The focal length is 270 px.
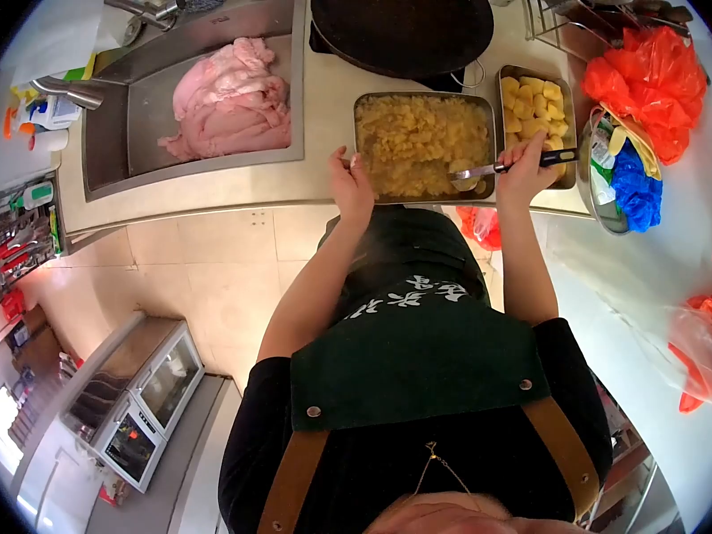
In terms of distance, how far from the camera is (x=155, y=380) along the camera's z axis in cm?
128.0

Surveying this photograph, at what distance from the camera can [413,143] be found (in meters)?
0.438

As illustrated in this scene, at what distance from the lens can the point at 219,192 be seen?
0.488m

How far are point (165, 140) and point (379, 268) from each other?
70.6cm

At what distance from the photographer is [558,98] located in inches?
14.73

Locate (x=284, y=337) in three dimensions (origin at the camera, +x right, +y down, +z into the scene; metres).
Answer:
(-0.087, 0.086, 0.319)

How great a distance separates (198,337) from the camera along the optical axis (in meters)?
1.571

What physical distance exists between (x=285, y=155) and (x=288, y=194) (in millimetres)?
76

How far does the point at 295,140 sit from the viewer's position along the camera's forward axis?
46.0cm

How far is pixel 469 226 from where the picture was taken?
3.550 feet

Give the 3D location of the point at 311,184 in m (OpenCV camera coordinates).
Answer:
(-0.083, -0.155, 0.492)

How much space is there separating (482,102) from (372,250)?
1.171 ft

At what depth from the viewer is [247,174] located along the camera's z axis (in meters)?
0.480

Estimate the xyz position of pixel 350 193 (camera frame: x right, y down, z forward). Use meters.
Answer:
(-0.008, -0.115, 0.419)

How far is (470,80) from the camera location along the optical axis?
40.4cm
